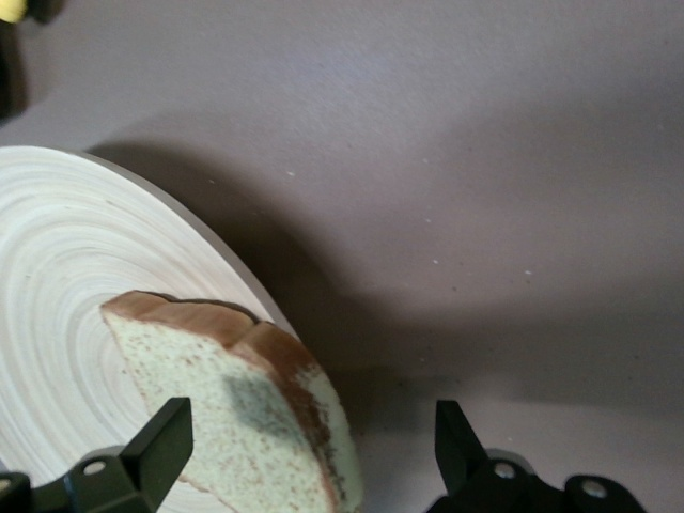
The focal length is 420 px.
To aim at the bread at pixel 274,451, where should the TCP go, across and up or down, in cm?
1.6 cm to the left, 1.2 cm down
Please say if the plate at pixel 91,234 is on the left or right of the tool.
left
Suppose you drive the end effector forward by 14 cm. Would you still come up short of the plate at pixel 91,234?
no
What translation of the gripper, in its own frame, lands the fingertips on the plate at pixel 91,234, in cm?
11.9 cm to the left, 6.6 cm up, 5.7 cm forward
